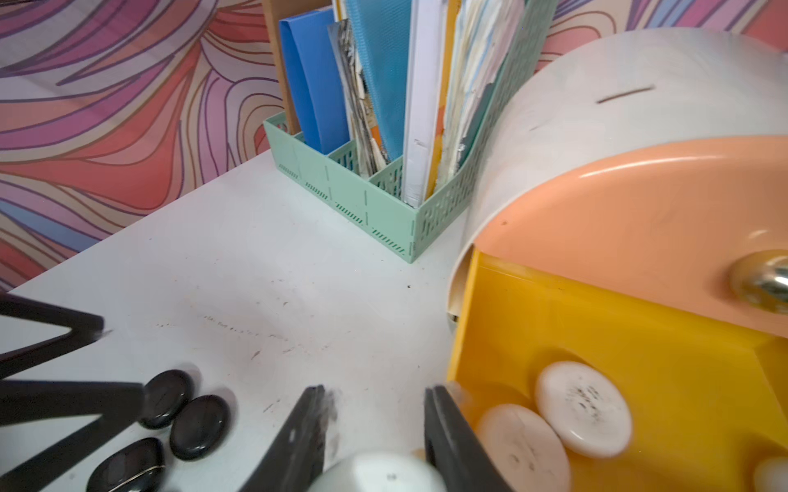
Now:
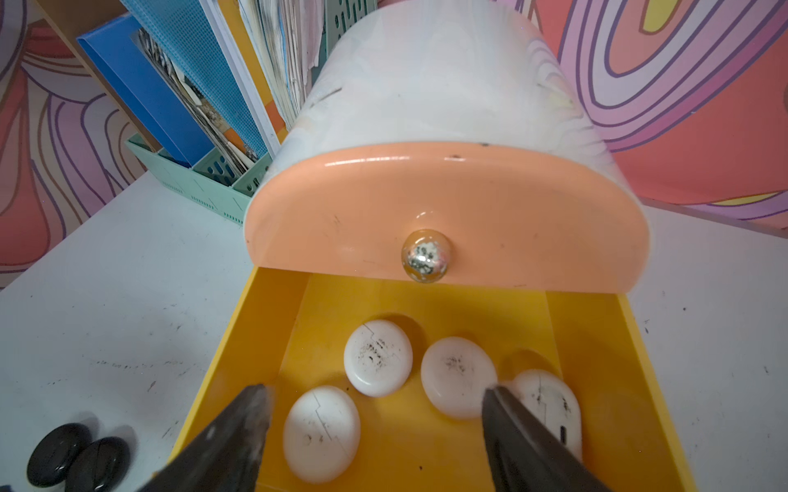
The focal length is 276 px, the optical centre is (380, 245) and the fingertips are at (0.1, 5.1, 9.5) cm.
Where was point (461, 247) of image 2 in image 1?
out of view
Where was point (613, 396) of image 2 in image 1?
out of view
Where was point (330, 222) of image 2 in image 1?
[655, 218]
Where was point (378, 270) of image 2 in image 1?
[655, 289]
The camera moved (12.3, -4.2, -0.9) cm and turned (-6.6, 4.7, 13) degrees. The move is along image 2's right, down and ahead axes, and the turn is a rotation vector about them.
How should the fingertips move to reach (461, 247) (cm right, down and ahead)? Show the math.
Match in image 1: out of view, so can't triangulate
Estimated depth ≈ 13.1 cm
Right of the camera = (x - centre x) × depth / focal length = (461 - 380) × 13.1 / 276 = 3.8 cm
Down from the camera = (y - centre y) × depth / focal length = (247 - 245) × 13.1 / 276 = 0.1 cm
Offset = (right, down, depth) - fingertips = (3.8, 0.1, 13.1) - (0.1, 5.1, 9.5) = (3.7, -5.0, 3.6) cm
Between the fingers? no
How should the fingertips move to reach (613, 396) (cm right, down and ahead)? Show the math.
Match in image 1: out of view, so can't triangulate
Estimated depth ≈ 14.5 cm
Right of the camera ≈ 12.3 cm
Down from the camera ≈ 7.4 cm
Offset = (right, down, depth) - fingertips = (12.3, 7.4, 14.5) - (0.1, 5.1, 9.5) = (12.2, 2.3, 5.0) cm
Between the fingers? no
